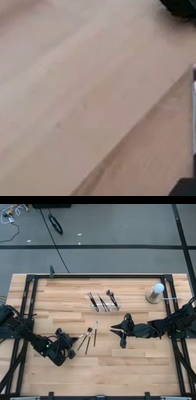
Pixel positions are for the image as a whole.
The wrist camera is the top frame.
How far does the surface at (29,190) lie from the point of view of this shot? Answer in cm.
Answer: Measured from the camera, the surface at (29,190) is 9.9 cm away.
From the camera, how far is the surface at (42,89)? Answer in cm.
Answer: The picture puts the surface at (42,89) at a depth of 11.8 cm.
Quick one: depth of the surface at (165,83)? Answer in cm.
Answer: From where the picture was taken, the surface at (165,83) is about 11.5 cm away.
